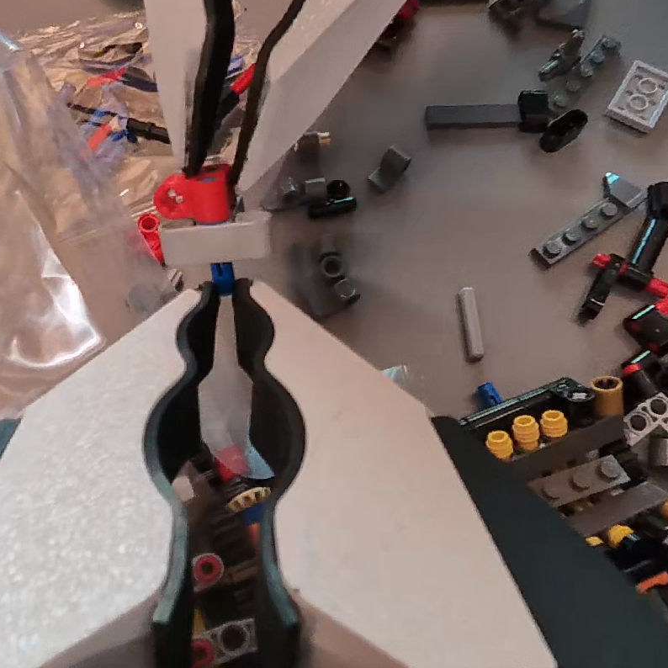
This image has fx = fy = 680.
- the spot at <230, 665> depth (from camera): 154 millimetres
- camera depth of the spot at <649, 94>: 260 millimetres
- the spot at <542, 339> compared to the spot at <30, 103>, nearer: the spot at <30, 103>
- the spot at <103, 607> depth estimate: 65 millimetres
